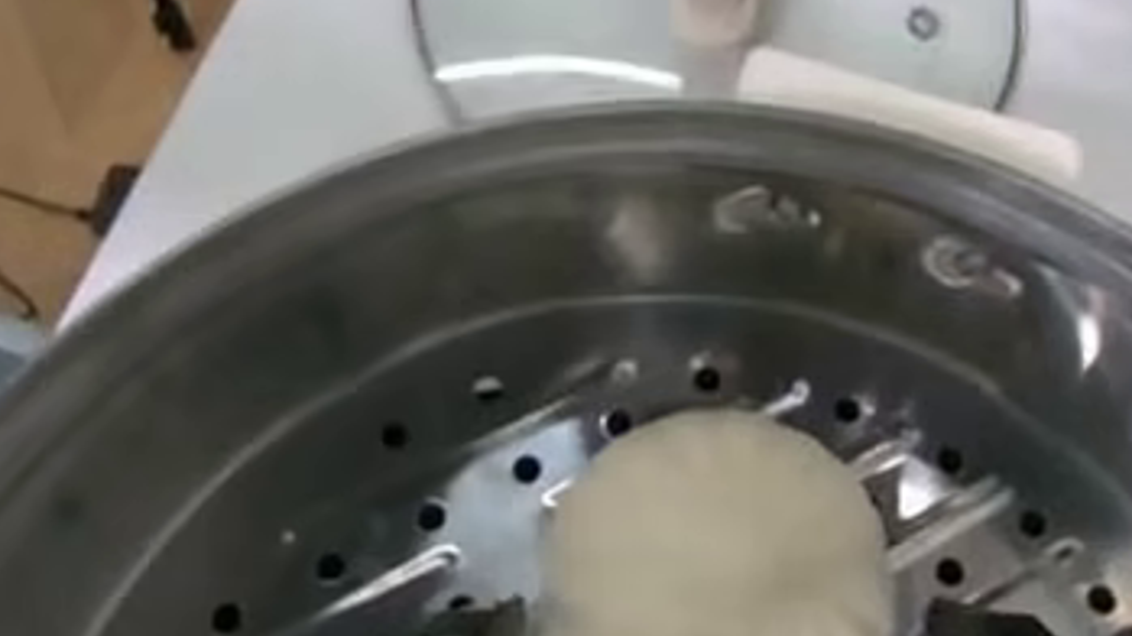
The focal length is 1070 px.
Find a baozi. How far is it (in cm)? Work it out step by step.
Location: (711, 569)
Edges: (543, 562), (890, 562)
Size in the image = 890 - 543 = 347 px
Actual size ≈ 7.1 cm
Depth = focal length * actual size / size in the image = 1070 * 7.1 / 347 = 21.9 cm
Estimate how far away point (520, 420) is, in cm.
25.9
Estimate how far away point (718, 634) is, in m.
0.20
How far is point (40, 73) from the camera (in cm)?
135.7
